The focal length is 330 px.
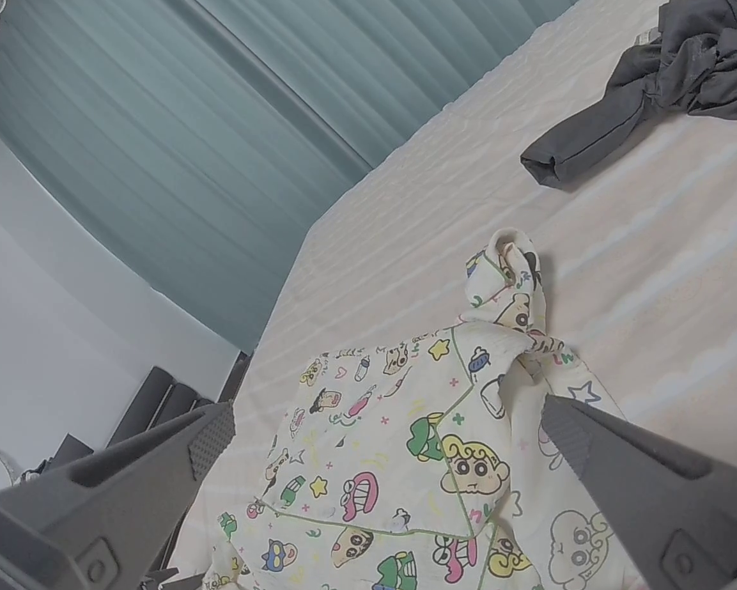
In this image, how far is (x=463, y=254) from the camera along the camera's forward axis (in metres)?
0.440

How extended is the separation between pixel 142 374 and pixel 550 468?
2466 mm

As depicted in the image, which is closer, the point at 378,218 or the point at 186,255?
the point at 378,218

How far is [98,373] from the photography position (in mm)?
1841

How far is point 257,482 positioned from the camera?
0.472 m

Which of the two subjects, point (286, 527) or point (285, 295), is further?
point (285, 295)

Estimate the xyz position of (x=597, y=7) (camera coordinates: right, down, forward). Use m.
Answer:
(0.625, -0.748, 0.561)

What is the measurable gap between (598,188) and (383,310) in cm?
34.4

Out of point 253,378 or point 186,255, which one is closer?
point 253,378

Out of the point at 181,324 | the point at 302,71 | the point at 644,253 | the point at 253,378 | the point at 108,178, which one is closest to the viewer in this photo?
the point at 644,253

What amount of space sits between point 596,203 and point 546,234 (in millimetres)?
64

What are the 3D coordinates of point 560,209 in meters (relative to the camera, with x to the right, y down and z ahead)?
(0.221, -0.092, 0.336)

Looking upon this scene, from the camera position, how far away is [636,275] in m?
0.225

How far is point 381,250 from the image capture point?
2.190 ft

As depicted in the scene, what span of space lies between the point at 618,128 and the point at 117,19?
6.627 ft

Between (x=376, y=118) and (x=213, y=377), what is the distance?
6.355 ft

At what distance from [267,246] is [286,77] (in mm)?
915

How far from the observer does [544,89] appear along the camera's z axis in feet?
1.731

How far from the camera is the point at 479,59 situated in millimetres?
1102

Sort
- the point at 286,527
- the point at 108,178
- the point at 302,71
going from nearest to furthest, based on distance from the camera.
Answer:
the point at 286,527
the point at 302,71
the point at 108,178

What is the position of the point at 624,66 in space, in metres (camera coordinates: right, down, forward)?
(0.306, -0.258, 0.267)

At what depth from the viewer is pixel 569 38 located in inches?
22.86

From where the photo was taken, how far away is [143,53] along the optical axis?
1.137 metres
